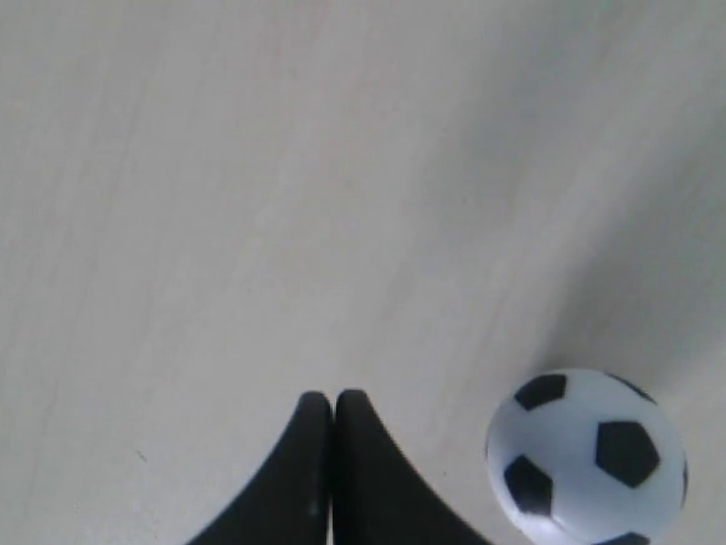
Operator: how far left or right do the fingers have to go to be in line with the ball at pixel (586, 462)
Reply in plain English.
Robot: The left/right displacement of the ball at pixel (586, 462) relative to the tool tip is 0.042 metres right.
